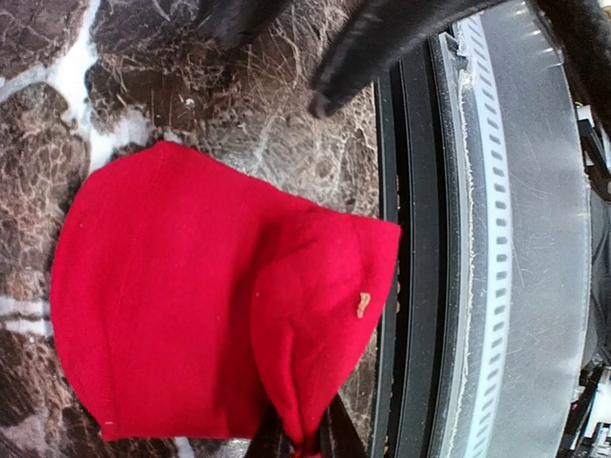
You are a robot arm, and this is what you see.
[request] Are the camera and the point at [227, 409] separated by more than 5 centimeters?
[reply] yes
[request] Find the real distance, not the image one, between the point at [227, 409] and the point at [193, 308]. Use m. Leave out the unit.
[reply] 0.031
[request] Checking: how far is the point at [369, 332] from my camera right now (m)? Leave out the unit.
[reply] 0.081
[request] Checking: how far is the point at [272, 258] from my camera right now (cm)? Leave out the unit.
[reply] 9.1
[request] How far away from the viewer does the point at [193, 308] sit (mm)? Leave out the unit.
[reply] 80
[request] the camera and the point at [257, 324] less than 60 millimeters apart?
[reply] no
